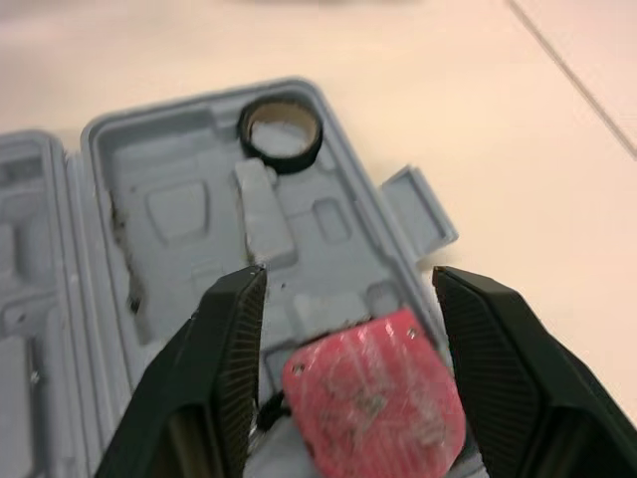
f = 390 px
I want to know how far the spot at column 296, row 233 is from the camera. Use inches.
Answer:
Depth: 6.8 inches.
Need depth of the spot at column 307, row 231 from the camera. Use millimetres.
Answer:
174 millimetres or so.
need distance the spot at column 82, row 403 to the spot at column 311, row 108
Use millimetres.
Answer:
About 161 millimetres apart.
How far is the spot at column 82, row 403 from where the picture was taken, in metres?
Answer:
Somewhere near 0.128 metres.
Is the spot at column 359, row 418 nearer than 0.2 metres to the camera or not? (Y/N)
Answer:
Y
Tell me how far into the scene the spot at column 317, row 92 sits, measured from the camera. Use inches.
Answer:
Maybe 7.9 inches.
